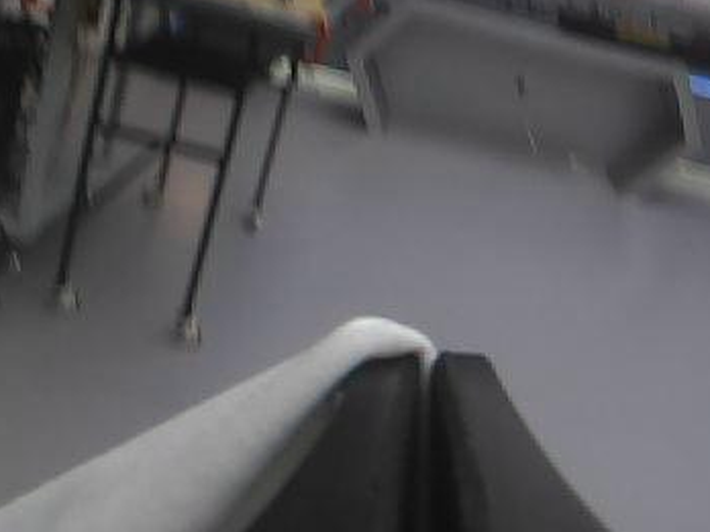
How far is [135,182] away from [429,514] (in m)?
3.641

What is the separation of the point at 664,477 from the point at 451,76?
328.1 centimetres

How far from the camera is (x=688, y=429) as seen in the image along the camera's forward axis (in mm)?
2869

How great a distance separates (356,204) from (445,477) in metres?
3.947

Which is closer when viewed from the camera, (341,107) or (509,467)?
(509,467)

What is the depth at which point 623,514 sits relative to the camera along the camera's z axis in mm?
2382

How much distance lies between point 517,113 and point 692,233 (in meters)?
1.225

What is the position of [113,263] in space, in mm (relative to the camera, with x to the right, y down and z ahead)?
(-708, -10, 3028)

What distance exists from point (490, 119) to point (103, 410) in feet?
11.885

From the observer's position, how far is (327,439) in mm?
98

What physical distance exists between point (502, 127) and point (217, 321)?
10.088 feet

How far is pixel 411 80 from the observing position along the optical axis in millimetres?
5483

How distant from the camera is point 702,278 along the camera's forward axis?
13.701ft

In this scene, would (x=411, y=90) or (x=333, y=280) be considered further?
(x=411, y=90)

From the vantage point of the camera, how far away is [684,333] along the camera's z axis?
3.546 m

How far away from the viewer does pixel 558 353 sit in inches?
123.47

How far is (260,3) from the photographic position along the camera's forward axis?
256.6 centimetres

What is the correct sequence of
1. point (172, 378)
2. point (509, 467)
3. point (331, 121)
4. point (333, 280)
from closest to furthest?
point (509, 467) < point (172, 378) < point (333, 280) < point (331, 121)

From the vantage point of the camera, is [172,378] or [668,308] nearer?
[172,378]

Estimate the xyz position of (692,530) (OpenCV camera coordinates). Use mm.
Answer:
(783, 610, 2387)

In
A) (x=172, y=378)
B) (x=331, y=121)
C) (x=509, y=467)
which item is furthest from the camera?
(x=331, y=121)

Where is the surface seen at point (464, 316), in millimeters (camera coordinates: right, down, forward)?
(349, 162, 3235)

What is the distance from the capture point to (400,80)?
5.487 m
